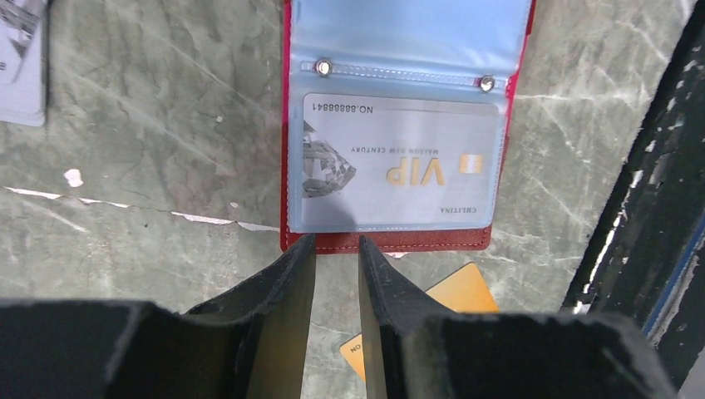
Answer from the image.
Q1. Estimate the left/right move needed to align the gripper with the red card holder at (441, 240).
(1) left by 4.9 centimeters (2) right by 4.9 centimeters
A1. (2) right by 4.9 centimeters

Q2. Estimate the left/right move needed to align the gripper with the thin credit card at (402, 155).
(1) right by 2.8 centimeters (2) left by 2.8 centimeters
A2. (1) right by 2.8 centimeters

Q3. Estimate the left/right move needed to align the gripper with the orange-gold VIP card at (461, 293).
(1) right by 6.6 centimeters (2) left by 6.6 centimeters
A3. (1) right by 6.6 centimeters

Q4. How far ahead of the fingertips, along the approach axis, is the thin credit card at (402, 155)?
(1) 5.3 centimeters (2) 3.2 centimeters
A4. (2) 3.2 centimeters

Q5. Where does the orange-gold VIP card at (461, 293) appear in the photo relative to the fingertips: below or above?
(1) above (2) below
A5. (2) below

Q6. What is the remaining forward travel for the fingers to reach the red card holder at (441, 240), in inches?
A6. 0.6 inches.

